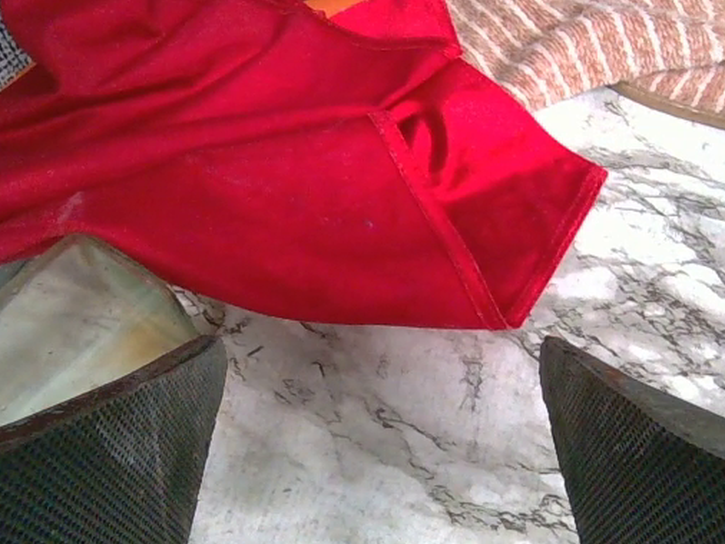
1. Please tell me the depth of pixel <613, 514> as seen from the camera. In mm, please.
98 mm.
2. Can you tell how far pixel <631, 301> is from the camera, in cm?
24.7 cm.
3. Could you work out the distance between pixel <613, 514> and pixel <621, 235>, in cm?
19.8 cm.
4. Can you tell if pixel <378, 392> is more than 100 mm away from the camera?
Yes.
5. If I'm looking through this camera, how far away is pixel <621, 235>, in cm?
26.8 cm.
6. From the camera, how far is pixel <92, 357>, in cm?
22.3 cm.
